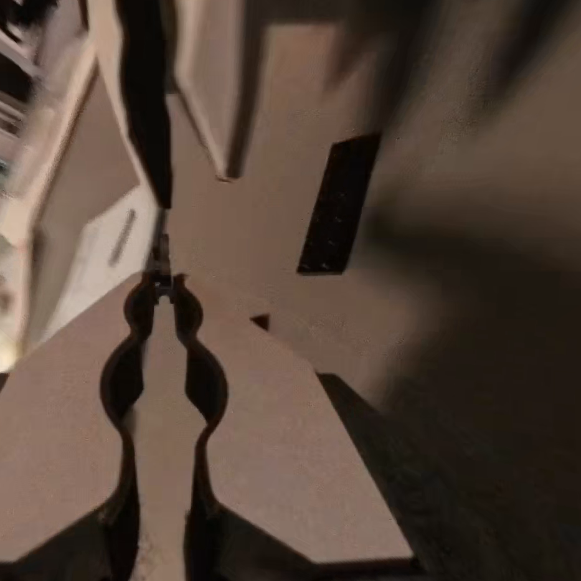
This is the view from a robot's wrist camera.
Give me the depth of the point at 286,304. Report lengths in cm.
18.1cm.
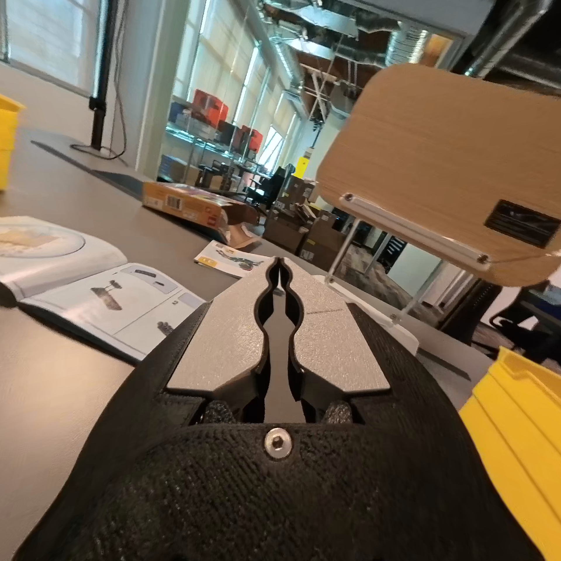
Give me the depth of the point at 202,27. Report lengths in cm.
337.8cm.
